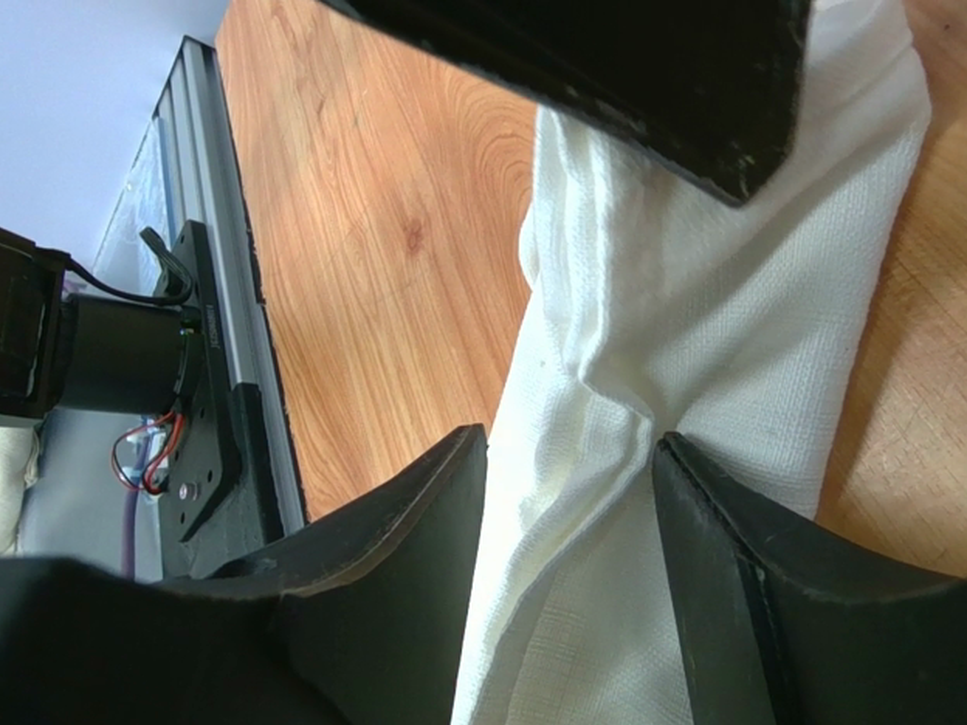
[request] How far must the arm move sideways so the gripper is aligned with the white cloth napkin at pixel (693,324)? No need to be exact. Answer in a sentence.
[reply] The lateral move that lines the hand up with the white cloth napkin at pixel (693,324) is 2 centimeters right.
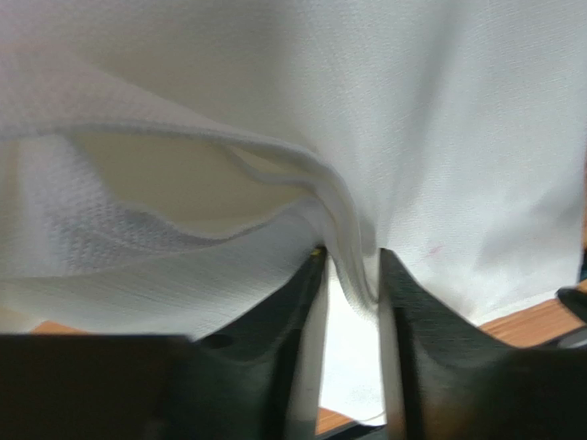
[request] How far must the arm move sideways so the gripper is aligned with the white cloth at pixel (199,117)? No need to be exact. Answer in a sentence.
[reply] The lateral move that lines the hand up with the white cloth at pixel (199,117) is 3 centimeters left.
